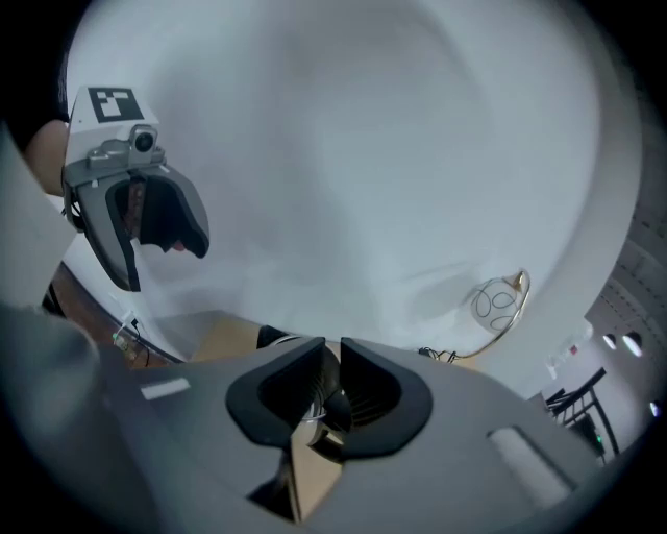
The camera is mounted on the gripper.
Measure how much further back the spot at (202, 304) is relative to the spot at (332, 271).

Around 4.8 centimetres deeper.

Estimate the distance between the camera and the spot at (318, 139).

Looks like 18.9 centimetres.

What's nearer the camera in this picture, the spot at (441, 193) or the spot at (415, 127)?

The spot at (415, 127) is the nearer one.

